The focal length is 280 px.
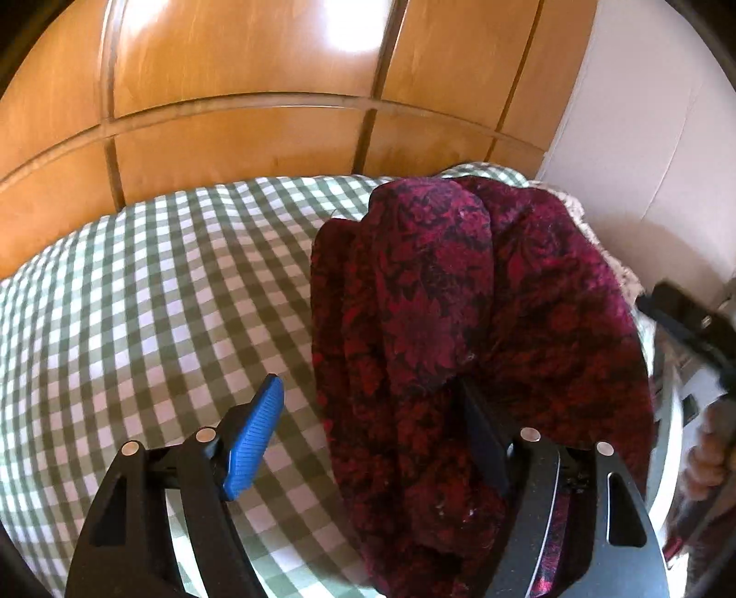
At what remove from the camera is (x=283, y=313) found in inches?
9.01

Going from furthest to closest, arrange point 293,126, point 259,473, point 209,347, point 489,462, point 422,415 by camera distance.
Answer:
1. point 293,126
2. point 209,347
3. point 259,473
4. point 422,415
5. point 489,462

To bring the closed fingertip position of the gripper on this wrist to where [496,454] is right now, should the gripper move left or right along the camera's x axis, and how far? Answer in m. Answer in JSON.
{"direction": "right", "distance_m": 0.038}

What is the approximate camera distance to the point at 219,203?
300 mm

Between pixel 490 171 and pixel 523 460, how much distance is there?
2.064 feet

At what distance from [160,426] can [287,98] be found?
39.6 cm

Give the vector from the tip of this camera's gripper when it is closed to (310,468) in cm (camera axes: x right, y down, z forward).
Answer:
(-3.4, 6.7, 2.3)

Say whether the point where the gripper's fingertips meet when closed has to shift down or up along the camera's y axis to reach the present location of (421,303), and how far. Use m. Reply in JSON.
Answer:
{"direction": "up", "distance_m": 0.035}

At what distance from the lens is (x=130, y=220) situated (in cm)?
24.0

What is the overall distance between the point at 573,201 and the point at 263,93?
2.935ft

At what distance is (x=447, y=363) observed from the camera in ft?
0.352

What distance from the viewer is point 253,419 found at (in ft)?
0.270

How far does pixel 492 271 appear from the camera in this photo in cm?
11.6

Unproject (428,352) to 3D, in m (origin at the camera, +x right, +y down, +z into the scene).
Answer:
(0.025, 0.019, 0.108)

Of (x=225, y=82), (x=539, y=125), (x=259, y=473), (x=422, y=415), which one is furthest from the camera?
(x=539, y=125)

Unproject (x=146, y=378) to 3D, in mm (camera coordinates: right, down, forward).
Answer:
(-163, 55, 158)

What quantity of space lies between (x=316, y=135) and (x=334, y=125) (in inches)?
1.28

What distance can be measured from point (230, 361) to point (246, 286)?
0.249 ft

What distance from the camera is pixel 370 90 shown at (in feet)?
1.145

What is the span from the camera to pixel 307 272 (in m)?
0.268

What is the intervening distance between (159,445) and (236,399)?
6.8 centimetres

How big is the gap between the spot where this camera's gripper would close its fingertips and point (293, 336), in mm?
103

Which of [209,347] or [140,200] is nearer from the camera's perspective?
[209,347]

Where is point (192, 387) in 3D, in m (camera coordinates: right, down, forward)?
(-0.122, 0.058, 0.167)

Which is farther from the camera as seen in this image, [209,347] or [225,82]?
[225,82]

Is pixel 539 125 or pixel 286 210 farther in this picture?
pixel 539 125

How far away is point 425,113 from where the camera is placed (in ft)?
1.423
